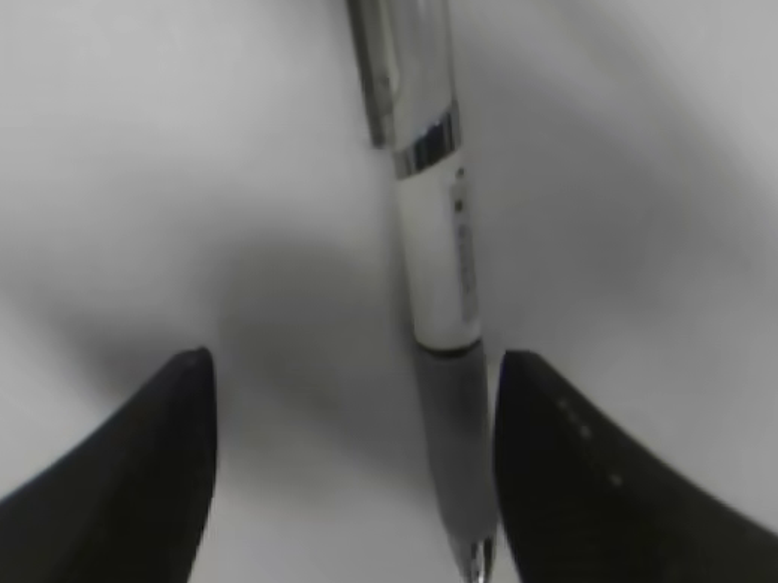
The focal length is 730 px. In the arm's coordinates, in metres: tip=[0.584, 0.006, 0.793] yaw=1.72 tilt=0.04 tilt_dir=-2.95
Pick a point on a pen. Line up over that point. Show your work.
Pen: pixel (436, 265)
Where the gripper would land: (351, 361)
Gap right in the image ≈ 0.013 m
Gap up in the image ≈ 0.022 m
Image right, in the arm's axes = (cos(yaw), sin(yaw)) = (cos(1.72), sin(1.72)) = (-0.149, 0.989)
Image up, in the arm's axes = (-sin(yaw), cos(yaw)) = (-0.989, -0.149)
Move = gap right × image right + gap up × image up = 0.013 × (-0.149, 0.989) + 0.022 × (-0.989, -0.149) = (-0.024, 0.010) m
Target = tip + move = (0.584, 0.006) + (-0.024, 0.010) = (0.560, 0.016) m
Length of the move = √((-0.024)² + 0.010²) = 0.026 m
Lined up to begin with (within 0.02 m)? 0.026 ≥ 0.02, so no
